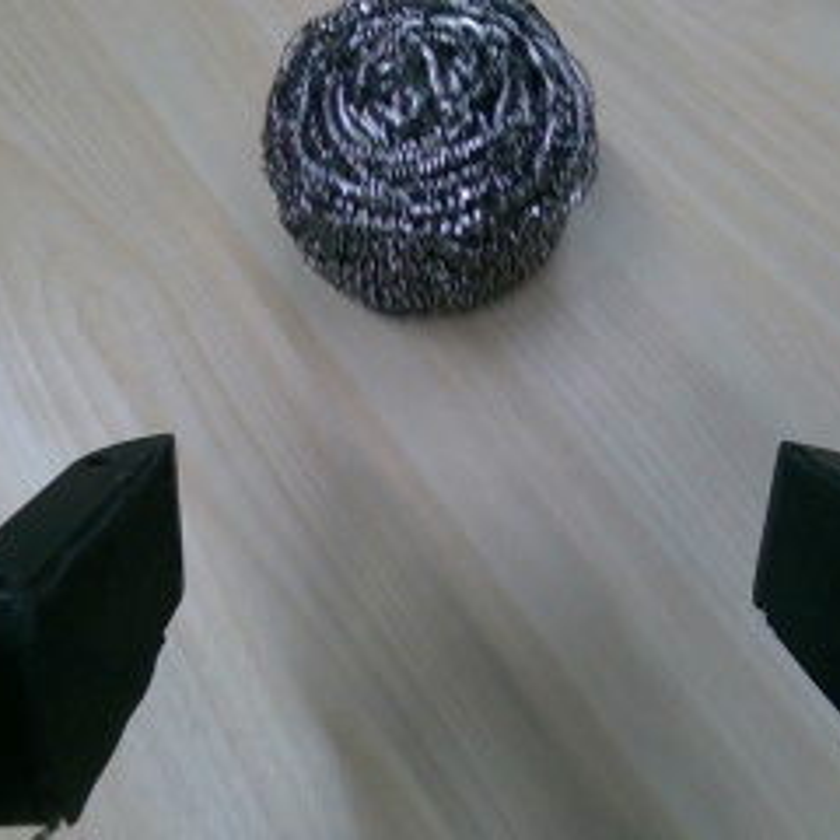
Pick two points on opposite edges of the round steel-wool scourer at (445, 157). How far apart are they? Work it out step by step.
Physical size ≈ 5.7 cm
Endpoints: (267, 157), (593, 157)
Size in pixels = 593 - 267 = 326 px
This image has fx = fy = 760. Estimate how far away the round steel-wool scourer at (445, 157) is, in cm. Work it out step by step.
Distance from the camera = focal length × physical size / size in pixels = 760 × 5.7 / 326 = 13.3 cm
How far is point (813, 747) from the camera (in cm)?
13.0
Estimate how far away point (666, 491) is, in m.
0.14
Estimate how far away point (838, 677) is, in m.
0.08
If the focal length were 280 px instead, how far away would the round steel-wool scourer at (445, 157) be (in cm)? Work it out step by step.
Distance from the camera = focal length × physical size / size in pixels = 280 × 5.7 / 326 = 4.9 cm
